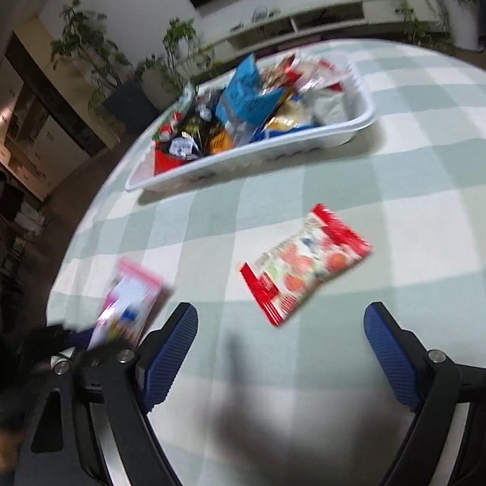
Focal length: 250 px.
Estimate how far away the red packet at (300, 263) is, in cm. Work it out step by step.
Real size ≈ 6.9 cm
Edge pixels: (254, 300), (348, 225)
Size in the image = sqrt((348 - 254)^2 + (300 - 225)^2) = 120 px
Distance = focal length * real size / size in the image = 250 * 6.9 / 120 = 14.4 cm
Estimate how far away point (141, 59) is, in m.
1.556
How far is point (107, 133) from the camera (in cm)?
221.7
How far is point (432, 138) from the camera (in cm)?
16.0
